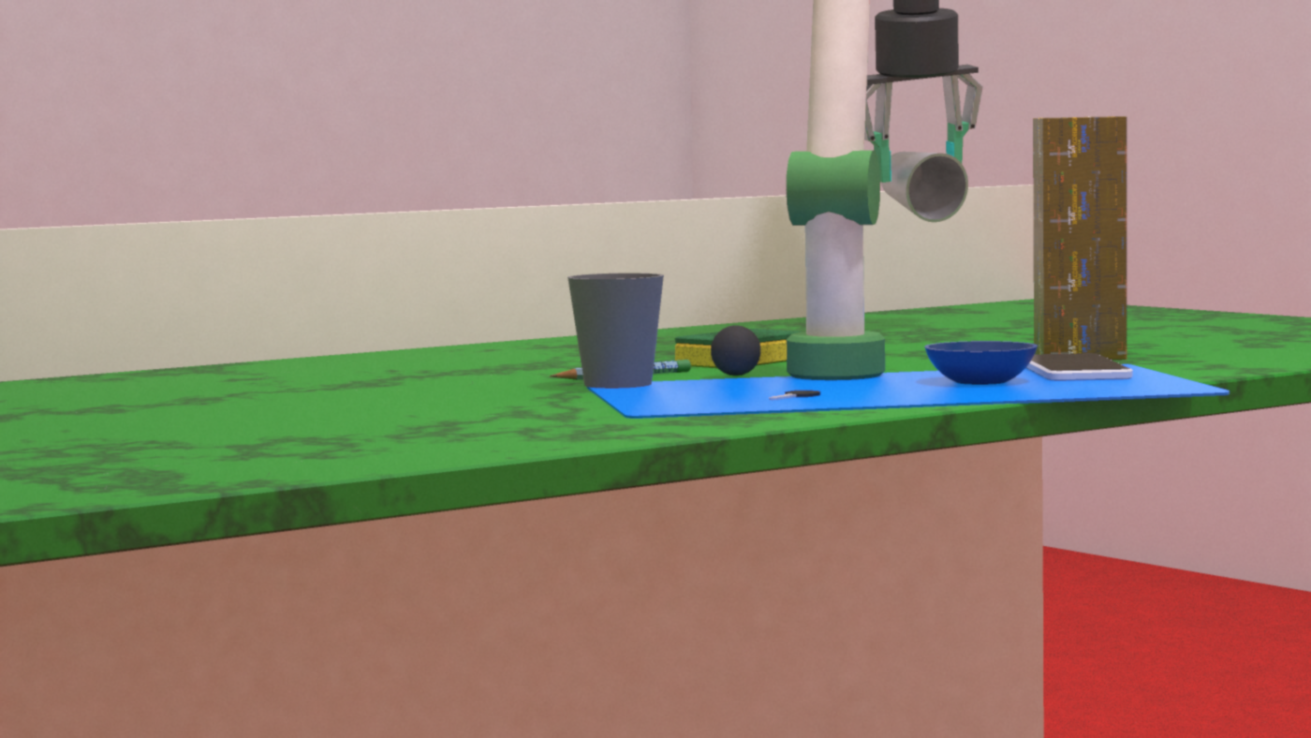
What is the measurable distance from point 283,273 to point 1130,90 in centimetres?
283.2

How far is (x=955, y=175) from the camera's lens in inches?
97.12

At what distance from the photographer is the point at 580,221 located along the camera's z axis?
2.51 meters

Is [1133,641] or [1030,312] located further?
[1133,641]

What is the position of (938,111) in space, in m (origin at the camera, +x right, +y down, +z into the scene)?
(0.606, -0.550, 5.230)

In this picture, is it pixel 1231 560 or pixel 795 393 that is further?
pixel 1231 560

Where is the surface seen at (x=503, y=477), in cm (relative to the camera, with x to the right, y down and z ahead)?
(-9.9, 7.0, 158.2)

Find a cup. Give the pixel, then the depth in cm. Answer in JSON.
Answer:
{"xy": [928, 184], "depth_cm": 250.9}

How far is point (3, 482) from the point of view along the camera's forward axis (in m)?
1.53

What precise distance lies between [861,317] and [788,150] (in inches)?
142.95

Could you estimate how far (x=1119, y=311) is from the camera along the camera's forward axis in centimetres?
214.8

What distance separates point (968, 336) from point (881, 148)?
0.688ft

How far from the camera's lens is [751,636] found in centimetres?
267.6

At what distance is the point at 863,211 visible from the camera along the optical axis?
200.3 cm

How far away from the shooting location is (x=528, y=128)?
562.6 centimetres

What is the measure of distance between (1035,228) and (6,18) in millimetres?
3162

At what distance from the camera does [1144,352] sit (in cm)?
221.5

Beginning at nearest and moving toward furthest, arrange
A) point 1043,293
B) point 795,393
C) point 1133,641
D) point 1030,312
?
point 795,393 < point 1043,293 < point 1030,312 < point 1133,641
